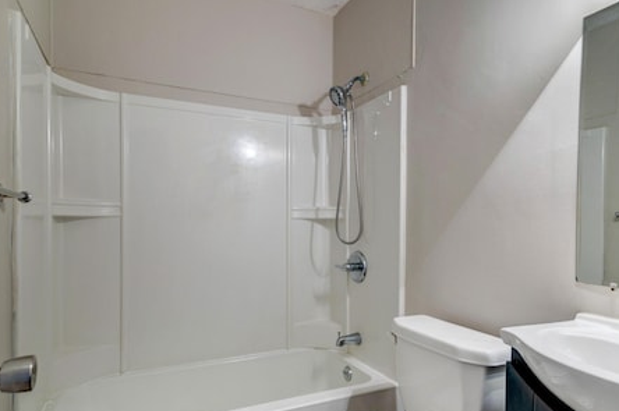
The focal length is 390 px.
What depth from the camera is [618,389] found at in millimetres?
643

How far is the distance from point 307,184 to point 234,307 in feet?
2.85

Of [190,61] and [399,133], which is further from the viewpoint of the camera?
[190,61]

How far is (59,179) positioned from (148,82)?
665 mm

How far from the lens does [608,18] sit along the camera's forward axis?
109cm

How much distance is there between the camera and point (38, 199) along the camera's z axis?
1.54m

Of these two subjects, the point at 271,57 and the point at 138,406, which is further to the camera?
the point at 271,57

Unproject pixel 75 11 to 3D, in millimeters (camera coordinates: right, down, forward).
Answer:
(-1128, -933, 1977)

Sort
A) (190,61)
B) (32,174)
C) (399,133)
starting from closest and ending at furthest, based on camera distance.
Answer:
(32,174) < (399,133) < (190,61)

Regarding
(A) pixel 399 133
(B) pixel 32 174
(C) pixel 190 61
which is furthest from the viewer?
(C) pixel 190 61

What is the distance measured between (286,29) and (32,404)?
7.41ft

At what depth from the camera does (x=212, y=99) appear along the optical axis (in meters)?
2.26

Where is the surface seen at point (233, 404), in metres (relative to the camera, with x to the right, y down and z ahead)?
(-0.42, 1.10, 2.09)

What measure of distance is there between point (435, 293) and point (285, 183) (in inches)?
45.1

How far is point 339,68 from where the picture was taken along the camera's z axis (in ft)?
8.18

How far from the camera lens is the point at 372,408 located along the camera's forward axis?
5.63 feet

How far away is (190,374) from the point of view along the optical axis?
6.73 ft

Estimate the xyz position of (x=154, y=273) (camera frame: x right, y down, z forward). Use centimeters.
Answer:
(-82, 37, 207)

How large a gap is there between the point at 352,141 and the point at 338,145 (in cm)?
16

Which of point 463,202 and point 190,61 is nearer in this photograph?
point 463,202

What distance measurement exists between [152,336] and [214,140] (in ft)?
3.66

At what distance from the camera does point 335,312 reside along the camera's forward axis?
7.90 feet

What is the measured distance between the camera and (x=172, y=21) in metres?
2.18
